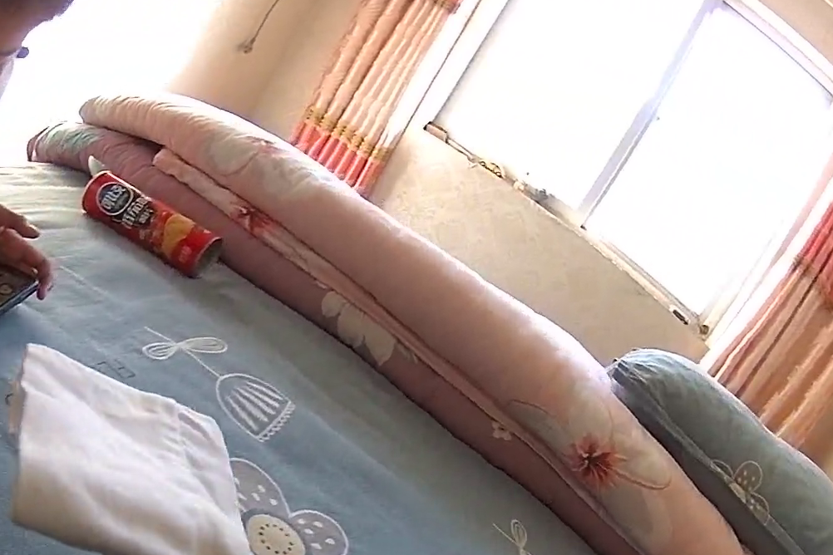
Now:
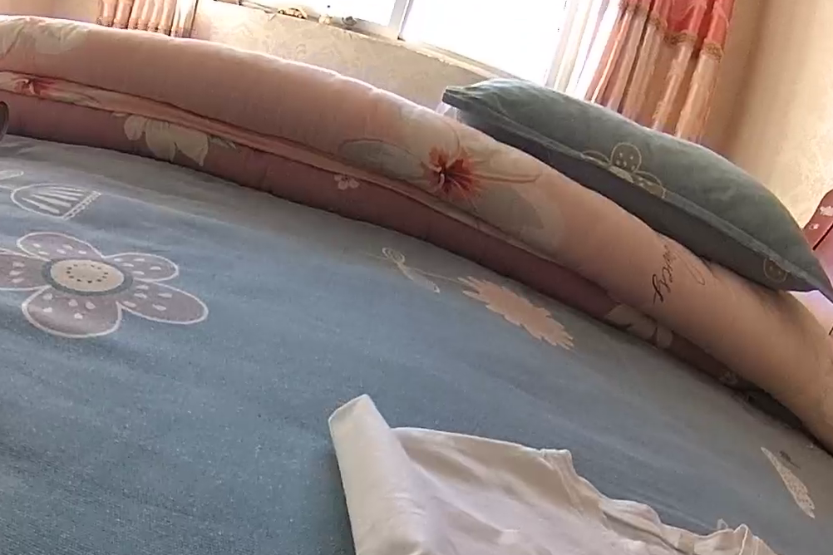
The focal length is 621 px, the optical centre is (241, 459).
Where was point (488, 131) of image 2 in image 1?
[641, 418]
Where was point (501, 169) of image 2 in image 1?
[638, 472]
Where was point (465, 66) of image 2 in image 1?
[634, 275]
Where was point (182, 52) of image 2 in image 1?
[402, 252]
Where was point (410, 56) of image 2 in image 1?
[585, 248]
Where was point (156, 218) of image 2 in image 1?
[337, 458]
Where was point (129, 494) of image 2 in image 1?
out of view
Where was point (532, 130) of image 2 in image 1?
[678, 428]
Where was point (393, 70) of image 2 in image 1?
[566, 257]
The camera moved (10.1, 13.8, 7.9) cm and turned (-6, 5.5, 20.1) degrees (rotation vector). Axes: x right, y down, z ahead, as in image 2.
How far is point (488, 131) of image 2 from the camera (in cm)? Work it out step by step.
In image 1: (641, 418)
Lens distortion: too large to triangulate
Depth by eye: about 78.8 cm
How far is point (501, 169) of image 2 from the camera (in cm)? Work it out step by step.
In image 1: (638, 472)
Lens distortion: too large to triangulate
Depth by eye: about 69.3 cm
